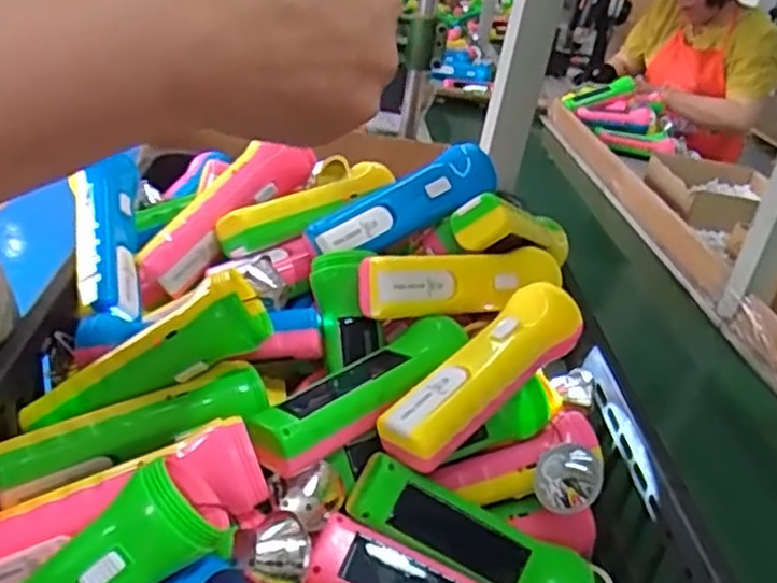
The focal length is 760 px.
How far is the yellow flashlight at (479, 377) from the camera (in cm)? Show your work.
Endpoints: (394, 457), (571, 297)
Real span ≈ 14.9 cm
Apparent span = √((571 - 394)² + (457 - 297)²) = 239 px
Depth = focal length · real span / apparent span = 760 · 14.9 / 239 = 47.4 cm
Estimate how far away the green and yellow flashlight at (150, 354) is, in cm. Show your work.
Endpoints: (19, 416), (266, 310)
Real span ≈ 16.1 cm
Apparent span = √((266 - 19)² + (416 - 310)²) = 269 px
Depth = focal length · real span / apparent span = 760 · 16.1 / 269 = 45.5 cm
